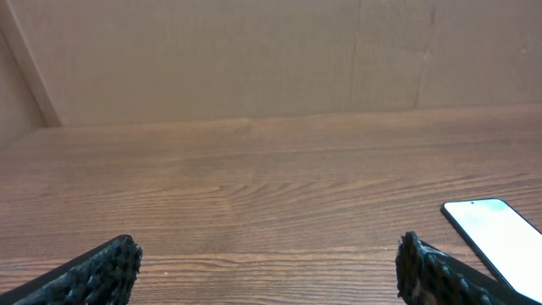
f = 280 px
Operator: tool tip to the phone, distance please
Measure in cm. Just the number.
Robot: 31.4
